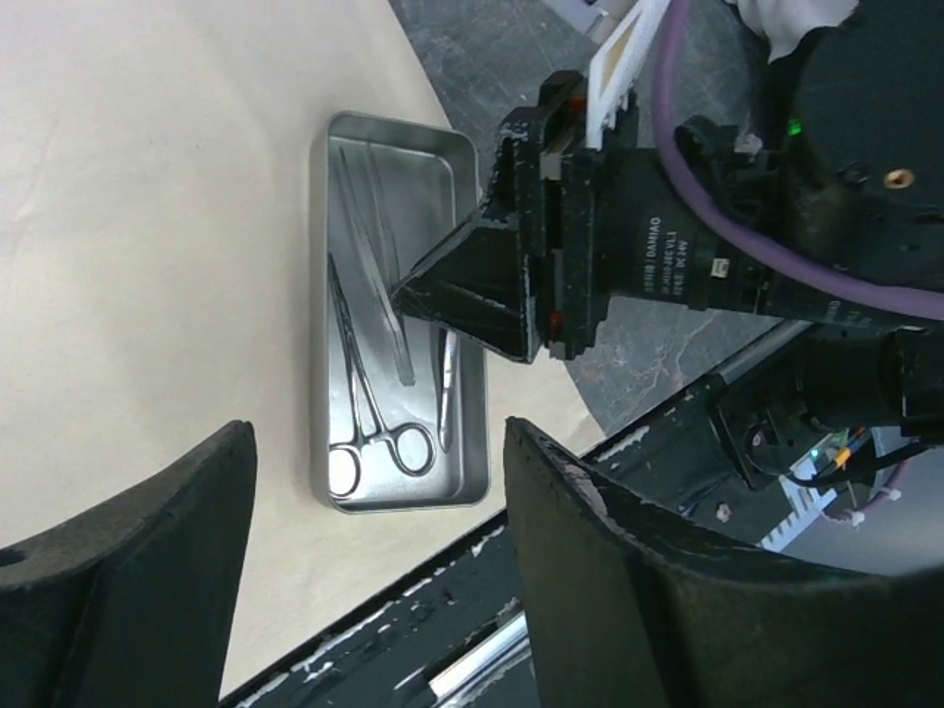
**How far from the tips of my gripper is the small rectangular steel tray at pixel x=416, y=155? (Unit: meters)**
0.256 m

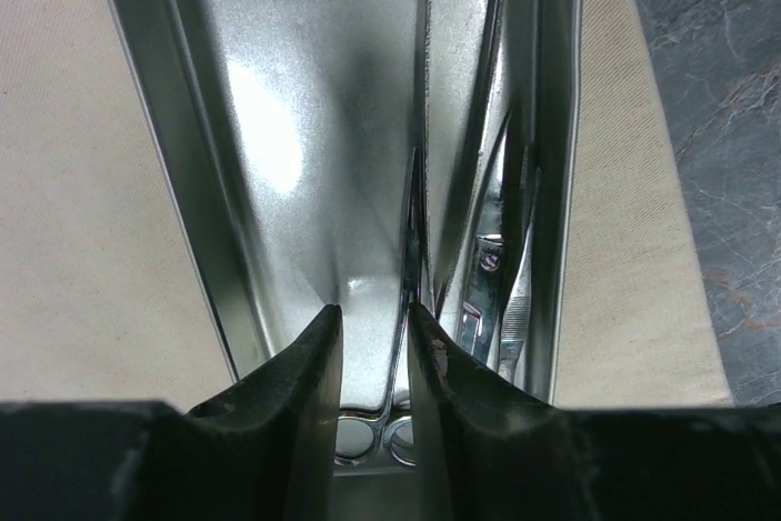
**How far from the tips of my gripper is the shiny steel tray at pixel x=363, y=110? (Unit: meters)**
0.061 m

